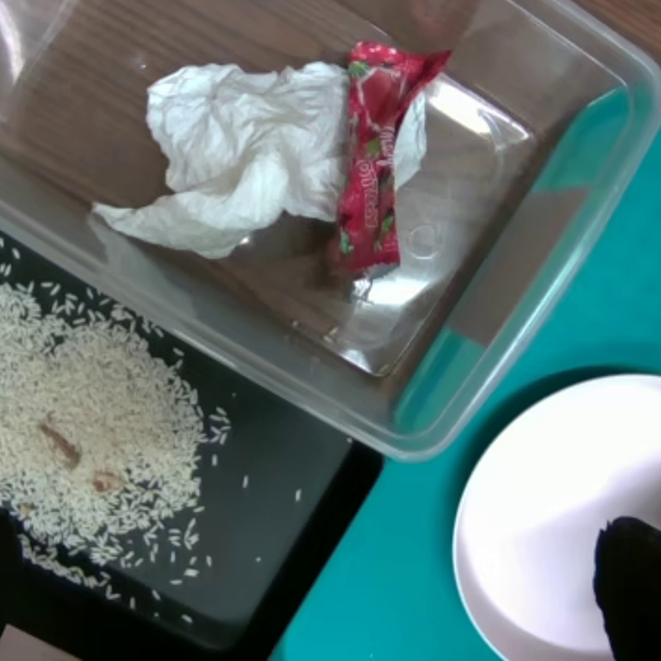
Compared with the fingertips, the black tray at (295, 455) sits off to the side by 9 mm left.
For the jaws to reach the red wrapper at (390, 71), they need to travel 39 mm right, 55 mm up and 254 mm forward.
Looking down the gripper's axis, the fingertips are behind the black tray at (295, 455) by 205 mm.
The side of the gripper that the white bowl at (634, 445) is on is the right.
